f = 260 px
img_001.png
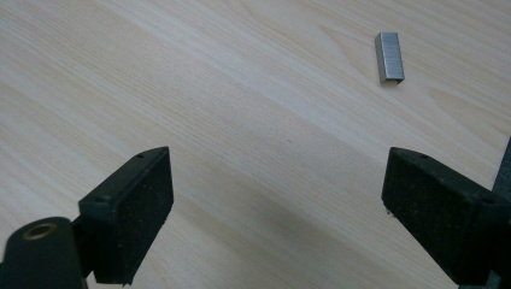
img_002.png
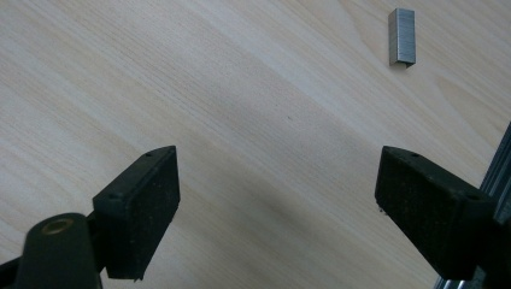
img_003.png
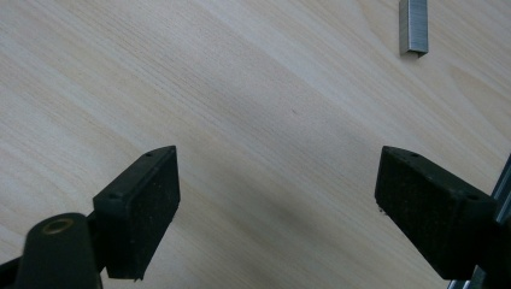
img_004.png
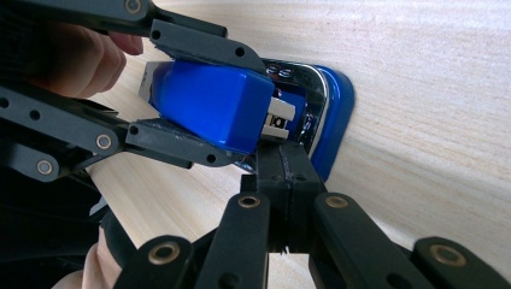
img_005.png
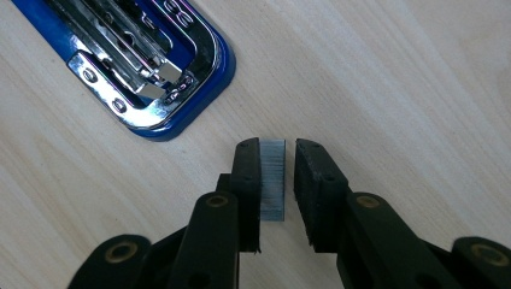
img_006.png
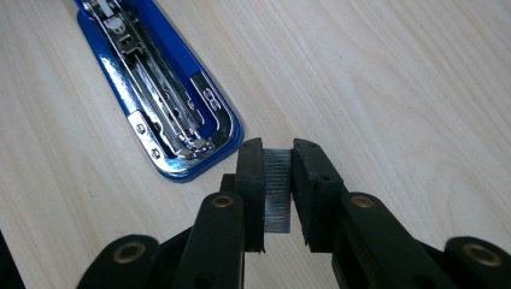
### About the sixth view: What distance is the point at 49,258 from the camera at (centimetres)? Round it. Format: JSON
{"result_cm": 16}

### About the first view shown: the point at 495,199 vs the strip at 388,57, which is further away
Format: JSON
{"result": "strip at 388,57"}

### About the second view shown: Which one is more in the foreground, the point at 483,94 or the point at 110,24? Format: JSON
{"result": "point at 110,24"}

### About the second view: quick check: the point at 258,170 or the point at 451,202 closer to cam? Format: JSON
{"result": "point at 451,202"}

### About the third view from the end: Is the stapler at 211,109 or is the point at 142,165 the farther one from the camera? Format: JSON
{"result": "point at 142,165"}

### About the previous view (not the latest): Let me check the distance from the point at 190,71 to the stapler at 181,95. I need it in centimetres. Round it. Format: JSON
{"result_cm": 1}

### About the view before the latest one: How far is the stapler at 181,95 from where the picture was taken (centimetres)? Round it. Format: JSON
{"result_cm": 11}

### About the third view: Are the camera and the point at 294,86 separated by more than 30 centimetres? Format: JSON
{"result": false}

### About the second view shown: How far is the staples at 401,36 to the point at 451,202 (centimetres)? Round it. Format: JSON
{"result_cm": 13}

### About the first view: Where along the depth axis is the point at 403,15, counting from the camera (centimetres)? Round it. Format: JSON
{"result_cm": 19}

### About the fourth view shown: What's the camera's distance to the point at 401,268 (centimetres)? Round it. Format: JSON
{"result_cm": 4}

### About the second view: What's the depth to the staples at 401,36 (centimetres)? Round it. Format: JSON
{"result_cm": 16}

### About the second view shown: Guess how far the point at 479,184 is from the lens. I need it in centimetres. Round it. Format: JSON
{"result_cm": 16}

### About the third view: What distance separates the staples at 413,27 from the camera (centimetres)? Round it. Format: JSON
{"result_cm": 15}

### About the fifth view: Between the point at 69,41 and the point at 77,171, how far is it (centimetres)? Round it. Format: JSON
{"result_cm": 6}

